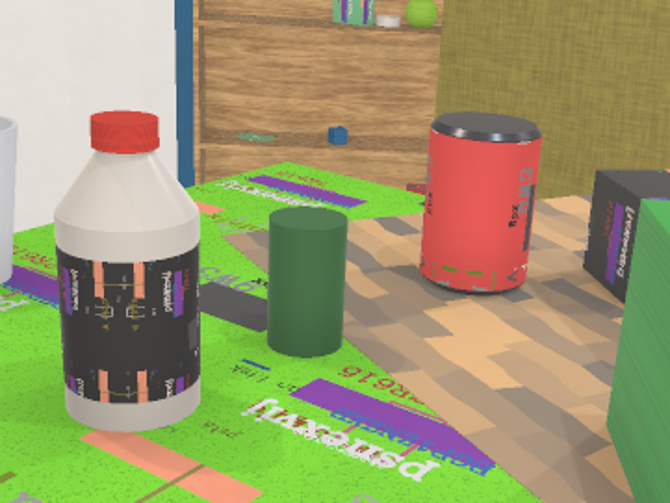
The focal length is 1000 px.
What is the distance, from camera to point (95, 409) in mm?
478

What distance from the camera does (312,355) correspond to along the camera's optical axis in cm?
56.3

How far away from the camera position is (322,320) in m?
0.557

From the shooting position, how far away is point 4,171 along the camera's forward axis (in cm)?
62.4

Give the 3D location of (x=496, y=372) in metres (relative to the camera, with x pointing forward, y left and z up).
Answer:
(0.553, -0.090, -0.067)

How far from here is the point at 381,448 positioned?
0.472 metres

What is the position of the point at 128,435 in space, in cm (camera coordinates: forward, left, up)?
(47.7, 9.6, -8.6)

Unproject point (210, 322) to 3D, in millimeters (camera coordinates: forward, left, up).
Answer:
(605, 74, -42)

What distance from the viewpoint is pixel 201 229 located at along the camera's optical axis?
0.770 meters

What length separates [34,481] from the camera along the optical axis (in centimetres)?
43.8

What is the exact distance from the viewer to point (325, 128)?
95.22 inches

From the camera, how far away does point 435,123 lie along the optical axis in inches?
25.70
